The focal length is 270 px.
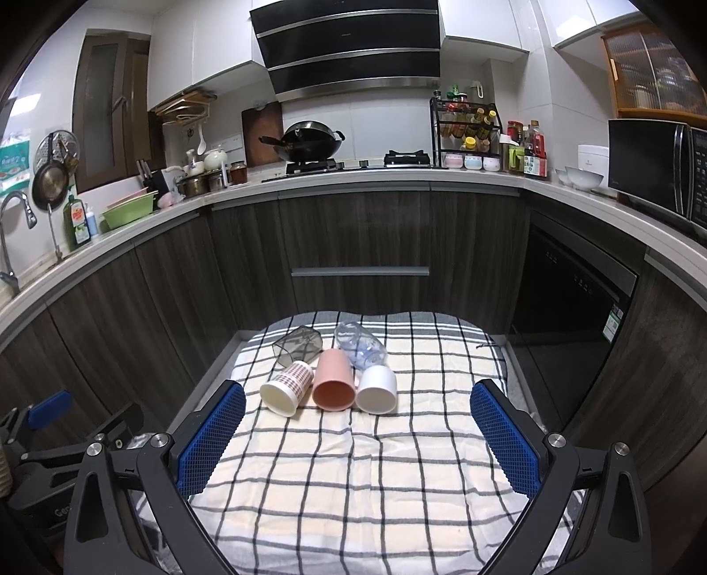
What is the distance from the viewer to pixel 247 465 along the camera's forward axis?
13.72 inches

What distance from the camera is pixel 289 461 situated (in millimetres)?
363

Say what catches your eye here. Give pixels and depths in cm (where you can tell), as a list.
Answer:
- white cup [377,389]: 41.2 cm
- patterned paper cup [287,392]: 41.8 cm
- clear glass [359,345]
- pink cup [335,384]: 45.8 cm
- dark smoky cup [298,346]: 55.7 cm

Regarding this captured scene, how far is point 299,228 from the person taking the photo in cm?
106.8

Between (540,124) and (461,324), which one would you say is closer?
(461,324)

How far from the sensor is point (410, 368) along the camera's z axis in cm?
53.1

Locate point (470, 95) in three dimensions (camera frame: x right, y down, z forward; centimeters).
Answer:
(59.4, -109.4, 102.8)

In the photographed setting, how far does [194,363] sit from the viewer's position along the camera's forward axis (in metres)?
1.04

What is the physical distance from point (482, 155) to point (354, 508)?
4.498 ft

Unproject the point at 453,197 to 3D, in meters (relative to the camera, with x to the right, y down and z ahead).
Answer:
(0.354, -0.395, 0.915)

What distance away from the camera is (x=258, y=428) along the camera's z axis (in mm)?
417

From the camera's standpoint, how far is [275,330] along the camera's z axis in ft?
2.25

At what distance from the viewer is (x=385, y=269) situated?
3.641ft

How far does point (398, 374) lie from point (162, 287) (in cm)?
91.2

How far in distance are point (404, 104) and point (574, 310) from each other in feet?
4.31

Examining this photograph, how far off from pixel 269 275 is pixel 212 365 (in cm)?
52.4

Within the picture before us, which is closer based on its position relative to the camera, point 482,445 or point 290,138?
point 482,445

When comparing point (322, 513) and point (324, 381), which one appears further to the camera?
point (324, 381)
